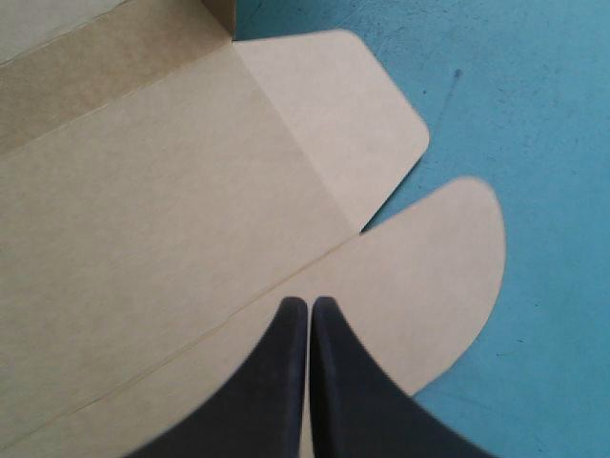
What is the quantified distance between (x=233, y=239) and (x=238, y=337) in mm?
63

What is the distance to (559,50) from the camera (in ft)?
1.419

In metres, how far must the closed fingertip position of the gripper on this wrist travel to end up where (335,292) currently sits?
0.189

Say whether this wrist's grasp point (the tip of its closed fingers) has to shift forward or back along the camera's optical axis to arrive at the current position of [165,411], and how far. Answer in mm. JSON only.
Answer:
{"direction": "forward", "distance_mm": 141}

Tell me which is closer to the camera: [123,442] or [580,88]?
[123,442]

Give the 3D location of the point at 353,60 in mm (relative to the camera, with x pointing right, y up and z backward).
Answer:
(43, 127, -412)

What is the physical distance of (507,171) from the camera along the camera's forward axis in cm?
37.1

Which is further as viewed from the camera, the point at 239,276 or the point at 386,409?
the point at 239,276

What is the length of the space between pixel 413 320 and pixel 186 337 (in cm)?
14.5

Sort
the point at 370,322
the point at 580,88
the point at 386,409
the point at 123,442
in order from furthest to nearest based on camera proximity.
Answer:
1. the point at 580,88
2. the point at 370,322
3. the point at 123,442
4. the point at 386,409

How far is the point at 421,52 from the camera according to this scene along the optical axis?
423mm

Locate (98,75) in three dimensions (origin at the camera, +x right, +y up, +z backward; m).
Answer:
(-0.152, 0.097, -0.351)

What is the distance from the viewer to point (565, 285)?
333 millimetres

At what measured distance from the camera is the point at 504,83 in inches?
16.21

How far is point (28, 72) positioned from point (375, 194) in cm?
26.8

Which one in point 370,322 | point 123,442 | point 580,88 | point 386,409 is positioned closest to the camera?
point 386,409

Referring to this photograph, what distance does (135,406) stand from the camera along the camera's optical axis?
0.854ft

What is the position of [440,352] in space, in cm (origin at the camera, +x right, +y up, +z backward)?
(8.8, -9.4, -30.6)

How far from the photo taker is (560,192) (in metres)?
0.366

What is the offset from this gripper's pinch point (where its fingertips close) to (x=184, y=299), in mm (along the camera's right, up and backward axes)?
(-74, -24, -165)

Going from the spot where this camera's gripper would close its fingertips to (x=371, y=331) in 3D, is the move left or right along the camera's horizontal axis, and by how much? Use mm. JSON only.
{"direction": "right", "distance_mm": 42}

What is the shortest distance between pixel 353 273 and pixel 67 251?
182mm

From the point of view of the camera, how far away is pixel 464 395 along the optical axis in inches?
11.68

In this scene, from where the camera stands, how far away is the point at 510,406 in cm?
29.6

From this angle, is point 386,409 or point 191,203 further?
point 191,203

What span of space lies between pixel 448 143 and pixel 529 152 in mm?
65

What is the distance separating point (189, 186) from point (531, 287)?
247 mm
